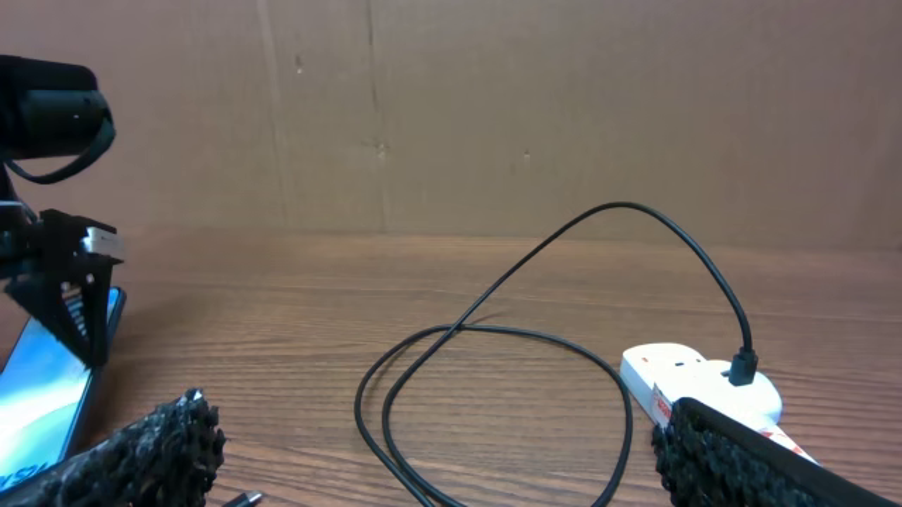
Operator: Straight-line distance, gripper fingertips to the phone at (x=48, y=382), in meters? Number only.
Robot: 0.357
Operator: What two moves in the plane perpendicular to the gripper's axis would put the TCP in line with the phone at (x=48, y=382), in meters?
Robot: left by 0.277 / down by 0.142
